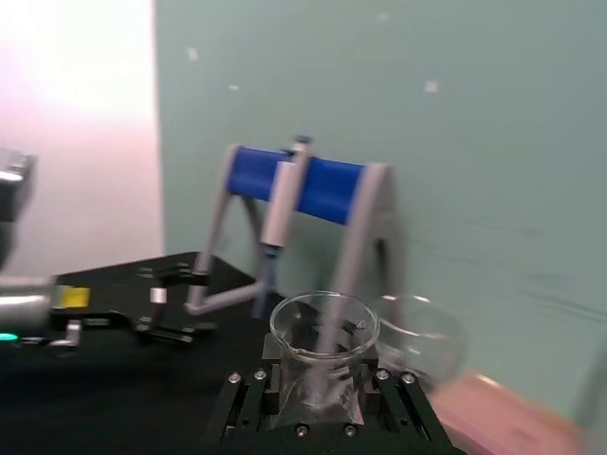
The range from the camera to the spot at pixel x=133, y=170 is 1017mm.
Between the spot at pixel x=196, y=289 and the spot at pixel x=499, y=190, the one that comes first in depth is the spot at pixel x=499, y=190.
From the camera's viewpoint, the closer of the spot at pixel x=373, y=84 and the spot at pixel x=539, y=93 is the spot at pixel x=539, y=93.
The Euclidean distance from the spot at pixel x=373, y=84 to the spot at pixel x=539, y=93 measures 198mm.
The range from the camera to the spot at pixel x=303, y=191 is 456mm.
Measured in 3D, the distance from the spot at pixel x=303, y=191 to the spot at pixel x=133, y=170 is 736mm.
